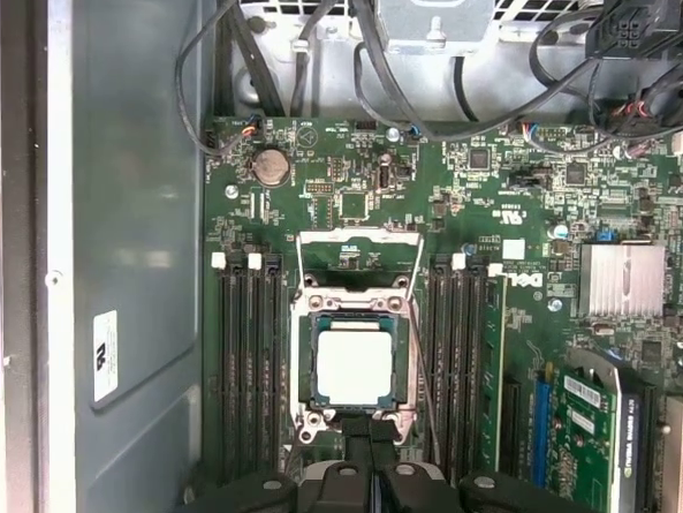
The surface at column 435, row 440 and the surface at column 96, row 464: distance, in cm? Digits only.
Answer:
19.1
The surface at column 69, row 250 and the surface at column 401, row 257: distance, in cm? Digits only.
Answer:
18.7
The surface at column 4, row 42 and the surface at column 553, row 168: distance, in cm? Digits only.
Answer:
26.7
What distance separates the surface at column 96, row 464 from the camera, in cm? Digits only.
Answer:
16.1
What's the distance from my viewpoint to the surface at column 69, row 250, in cm? Digits only.
Answer:
12.6
